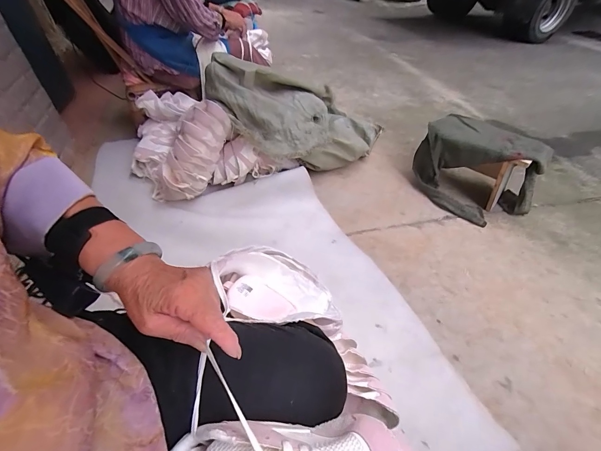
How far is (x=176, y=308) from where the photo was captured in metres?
0.262

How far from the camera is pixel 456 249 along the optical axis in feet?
3.260

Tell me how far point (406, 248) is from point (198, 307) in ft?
2.766

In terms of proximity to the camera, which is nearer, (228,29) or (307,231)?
(307,231)

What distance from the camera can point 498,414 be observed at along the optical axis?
2.167 feet

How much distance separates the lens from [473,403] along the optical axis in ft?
2.153

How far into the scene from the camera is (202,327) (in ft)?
0.863

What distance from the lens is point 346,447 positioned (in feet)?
0.906

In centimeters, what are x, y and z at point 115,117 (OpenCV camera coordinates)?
(-88.1, -51.6, 145.1)

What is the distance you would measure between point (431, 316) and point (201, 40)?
4.098 feet

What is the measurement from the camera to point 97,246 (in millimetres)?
283

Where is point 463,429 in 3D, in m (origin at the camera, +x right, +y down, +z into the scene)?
(0.335, 0.418, 0.625)

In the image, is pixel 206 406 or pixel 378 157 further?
pixel 378 157

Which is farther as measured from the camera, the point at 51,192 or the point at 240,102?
the point at 240,102

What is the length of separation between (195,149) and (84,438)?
85.9 cm

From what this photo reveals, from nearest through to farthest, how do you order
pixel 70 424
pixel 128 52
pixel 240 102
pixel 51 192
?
pixel 70 424 → pixel 51 192 → pixel 240 102 → pixel 128 52

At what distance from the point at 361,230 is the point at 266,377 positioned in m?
0.779

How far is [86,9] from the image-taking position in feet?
3.537

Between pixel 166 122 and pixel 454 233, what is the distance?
113.5 cm

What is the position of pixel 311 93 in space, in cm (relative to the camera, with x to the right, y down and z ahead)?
(4.3, -53.1, 122.4)

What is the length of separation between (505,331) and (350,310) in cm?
40.5

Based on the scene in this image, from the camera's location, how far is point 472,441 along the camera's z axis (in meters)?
0.612

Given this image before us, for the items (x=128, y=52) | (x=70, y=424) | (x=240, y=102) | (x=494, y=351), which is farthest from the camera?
(x=128, y=52)
